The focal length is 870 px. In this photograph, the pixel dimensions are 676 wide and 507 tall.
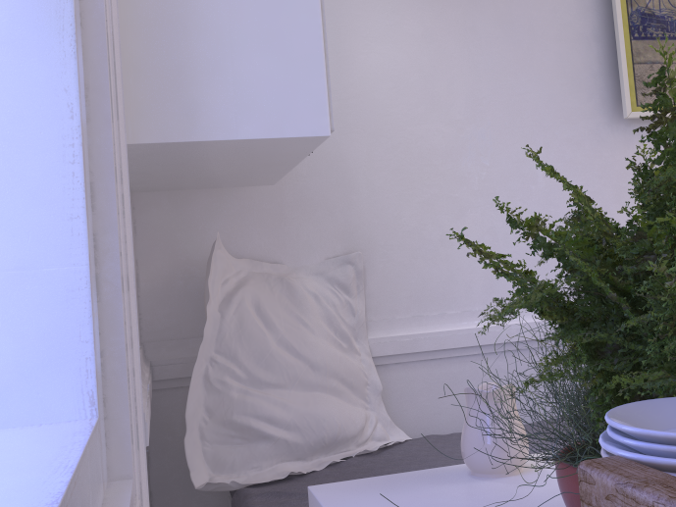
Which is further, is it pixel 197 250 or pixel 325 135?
pixel 197 250

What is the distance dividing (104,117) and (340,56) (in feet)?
4.52

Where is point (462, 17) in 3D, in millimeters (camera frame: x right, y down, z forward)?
(393, -746, 2699)

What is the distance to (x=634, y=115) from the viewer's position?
2733 millimetres

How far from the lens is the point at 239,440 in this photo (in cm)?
222

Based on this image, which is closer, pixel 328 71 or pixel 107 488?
pixel 107 488

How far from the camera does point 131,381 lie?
54.6 inches

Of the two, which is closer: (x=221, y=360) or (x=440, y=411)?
(x=221, y=360)

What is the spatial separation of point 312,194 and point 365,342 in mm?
464

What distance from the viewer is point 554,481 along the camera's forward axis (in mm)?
1391

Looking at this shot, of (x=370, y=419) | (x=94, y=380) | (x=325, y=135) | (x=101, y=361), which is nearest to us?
(x=94, y=380)

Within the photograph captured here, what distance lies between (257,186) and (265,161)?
0.63 metres

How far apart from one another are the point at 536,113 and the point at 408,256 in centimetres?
63

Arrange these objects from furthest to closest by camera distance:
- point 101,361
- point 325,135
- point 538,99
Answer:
point 538,99 > point 325,135 > point 101,361

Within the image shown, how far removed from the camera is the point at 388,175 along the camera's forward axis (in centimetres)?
263

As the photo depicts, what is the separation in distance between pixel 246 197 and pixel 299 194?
156 millimetres

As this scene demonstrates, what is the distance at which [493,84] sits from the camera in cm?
271

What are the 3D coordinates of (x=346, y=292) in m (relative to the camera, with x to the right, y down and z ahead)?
(0.03, 0.11, 2.57)

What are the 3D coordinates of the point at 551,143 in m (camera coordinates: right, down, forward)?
(0.69, -0.35, 2.75)

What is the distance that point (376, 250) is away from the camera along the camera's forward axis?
262 centimetres

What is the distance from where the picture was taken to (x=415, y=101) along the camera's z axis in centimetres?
266

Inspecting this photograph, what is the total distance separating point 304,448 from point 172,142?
1.00m

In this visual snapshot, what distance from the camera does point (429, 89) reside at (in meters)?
2.67
